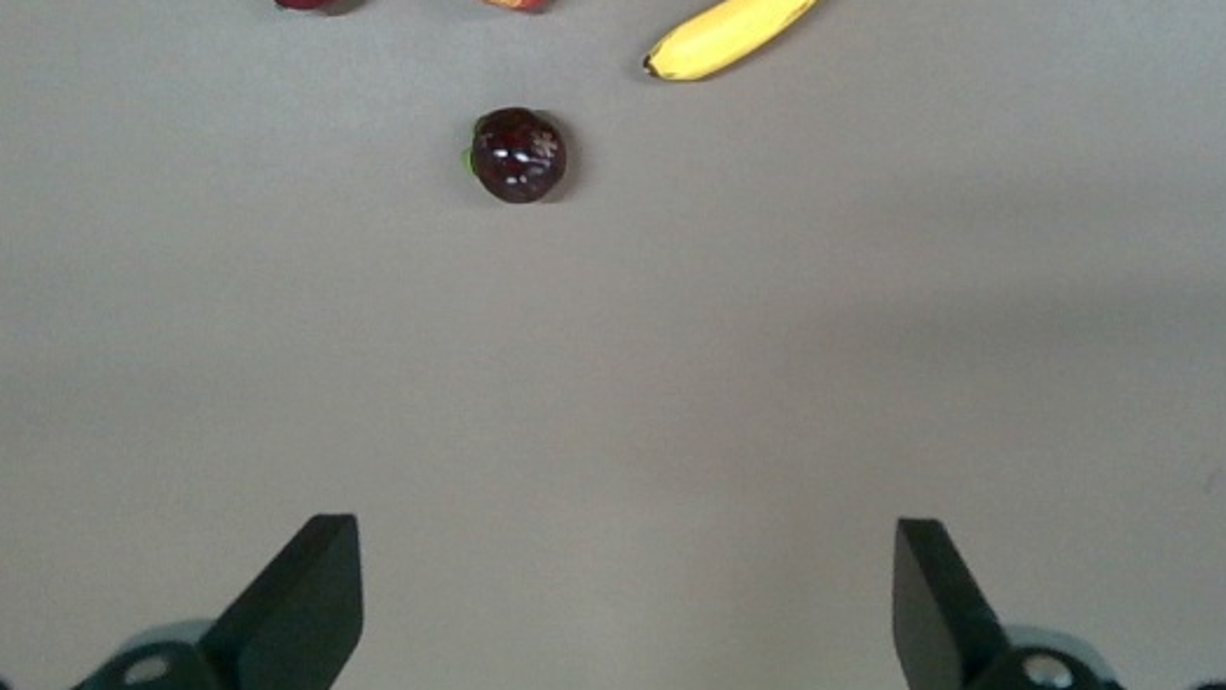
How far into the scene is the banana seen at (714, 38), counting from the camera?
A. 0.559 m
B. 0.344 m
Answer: A
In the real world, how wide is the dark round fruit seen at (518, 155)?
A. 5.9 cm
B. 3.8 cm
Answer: A
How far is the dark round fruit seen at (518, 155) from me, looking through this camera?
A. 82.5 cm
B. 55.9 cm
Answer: B
